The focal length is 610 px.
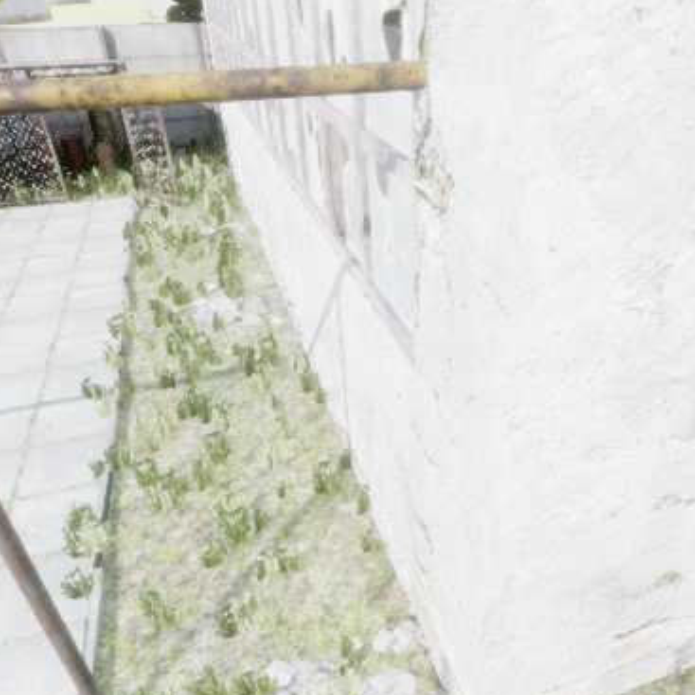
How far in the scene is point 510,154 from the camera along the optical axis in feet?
7.57

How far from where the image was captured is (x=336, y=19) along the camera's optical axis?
18521 mm

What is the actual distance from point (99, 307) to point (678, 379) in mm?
10594

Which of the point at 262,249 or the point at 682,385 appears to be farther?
the point at 262,249

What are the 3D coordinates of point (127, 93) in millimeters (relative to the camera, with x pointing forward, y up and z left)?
(2753, 1058, 905)

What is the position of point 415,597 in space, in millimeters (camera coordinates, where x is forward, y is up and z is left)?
(5203, -2230, -623)

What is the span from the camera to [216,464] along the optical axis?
24.5 feet

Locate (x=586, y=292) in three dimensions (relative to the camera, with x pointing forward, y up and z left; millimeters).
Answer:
(2546, 232, -1040)

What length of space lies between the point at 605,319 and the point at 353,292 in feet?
10.1

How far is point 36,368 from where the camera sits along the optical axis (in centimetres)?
976

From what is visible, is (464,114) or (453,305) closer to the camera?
(464,114)

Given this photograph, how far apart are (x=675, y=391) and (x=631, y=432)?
31cm

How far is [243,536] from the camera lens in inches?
248

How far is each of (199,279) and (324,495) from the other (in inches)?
269

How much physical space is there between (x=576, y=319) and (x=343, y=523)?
4.52 m

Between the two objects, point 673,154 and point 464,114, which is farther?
point 464,114

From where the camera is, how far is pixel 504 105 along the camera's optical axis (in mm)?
2293

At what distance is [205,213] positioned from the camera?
14996 mm

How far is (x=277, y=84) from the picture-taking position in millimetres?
2865

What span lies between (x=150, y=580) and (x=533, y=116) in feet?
18.5

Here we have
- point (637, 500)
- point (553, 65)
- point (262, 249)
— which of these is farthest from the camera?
point (262, 249)

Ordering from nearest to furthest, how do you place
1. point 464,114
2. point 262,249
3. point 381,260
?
point 464,114 → point 381,260 → point 262,249

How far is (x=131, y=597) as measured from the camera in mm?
5903
